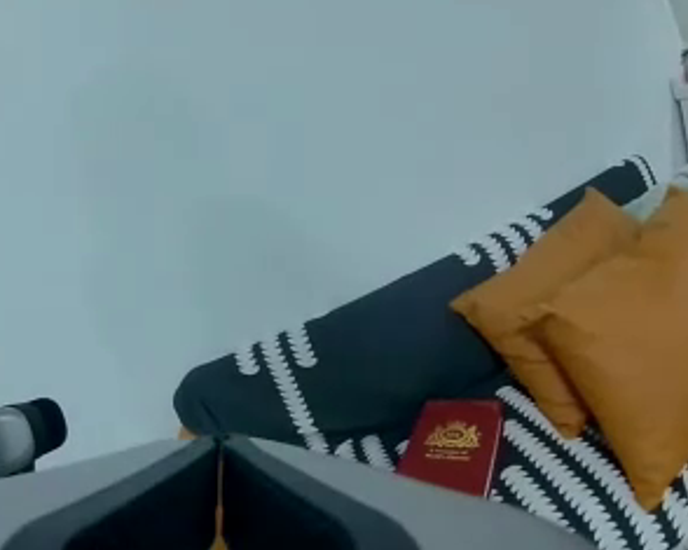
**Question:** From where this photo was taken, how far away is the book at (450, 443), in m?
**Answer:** 0.639 metres.

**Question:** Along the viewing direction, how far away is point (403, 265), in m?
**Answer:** 0.829 metres.

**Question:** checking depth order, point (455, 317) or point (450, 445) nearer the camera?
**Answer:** Point (450, 445).

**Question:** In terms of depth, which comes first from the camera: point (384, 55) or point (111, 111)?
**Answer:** Point (111, 111).

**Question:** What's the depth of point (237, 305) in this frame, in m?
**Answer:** 0.737 metres.

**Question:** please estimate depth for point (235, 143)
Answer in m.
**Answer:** 0.671 metres.

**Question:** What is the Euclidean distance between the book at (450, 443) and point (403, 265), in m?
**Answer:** 0.383 metres.

